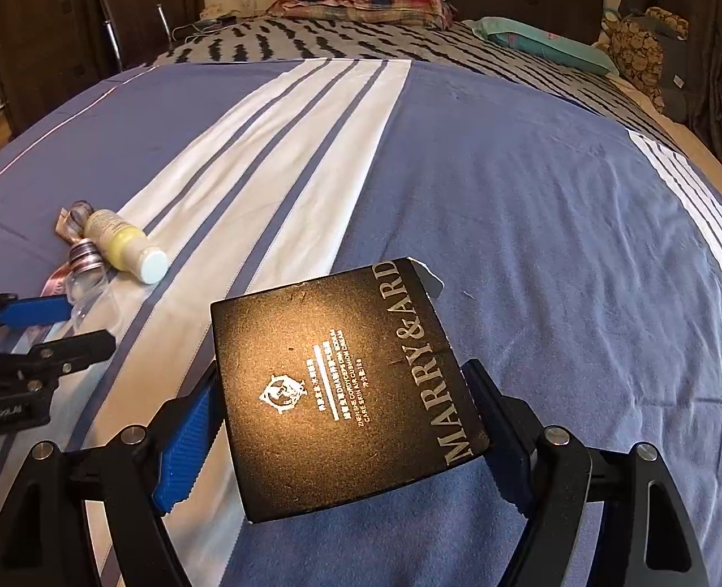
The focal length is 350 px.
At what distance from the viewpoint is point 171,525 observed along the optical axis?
106mm

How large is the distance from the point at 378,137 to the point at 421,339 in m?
0.266

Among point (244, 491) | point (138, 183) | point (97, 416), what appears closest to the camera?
point (244, 491)

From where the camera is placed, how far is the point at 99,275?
18.0 cm

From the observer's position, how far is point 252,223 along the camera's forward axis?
8.93 inches

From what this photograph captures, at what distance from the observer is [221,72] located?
0.502 meters

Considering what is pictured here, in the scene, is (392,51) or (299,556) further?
(392,51)

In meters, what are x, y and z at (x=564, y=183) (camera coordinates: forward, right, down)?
(0.293, 0.205, -0.107)

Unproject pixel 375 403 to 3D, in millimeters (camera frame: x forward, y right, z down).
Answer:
(91, 4, 30)

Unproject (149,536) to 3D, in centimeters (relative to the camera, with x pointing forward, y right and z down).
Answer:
(4.0, -3.5, 4.2)

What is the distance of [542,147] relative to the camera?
340 millimetres

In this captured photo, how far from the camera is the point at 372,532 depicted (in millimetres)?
113

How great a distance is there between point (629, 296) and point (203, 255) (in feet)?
1.007

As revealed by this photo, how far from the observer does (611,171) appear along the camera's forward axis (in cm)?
33.8

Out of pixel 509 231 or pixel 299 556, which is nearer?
pixel 299 556

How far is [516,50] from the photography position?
0.864 metres

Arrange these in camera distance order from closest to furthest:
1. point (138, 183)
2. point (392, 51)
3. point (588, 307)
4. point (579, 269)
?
point (588, 307)
point (579, 269)
point (138, 183)
point (392, 51)

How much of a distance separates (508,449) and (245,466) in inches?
2.61

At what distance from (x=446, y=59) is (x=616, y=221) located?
54.0 centimetres

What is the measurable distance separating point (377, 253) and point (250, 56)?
69.9cm

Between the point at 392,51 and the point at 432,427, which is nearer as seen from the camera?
the point at 432,427

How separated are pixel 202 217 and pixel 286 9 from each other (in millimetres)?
1232

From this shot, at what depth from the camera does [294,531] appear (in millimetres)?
112
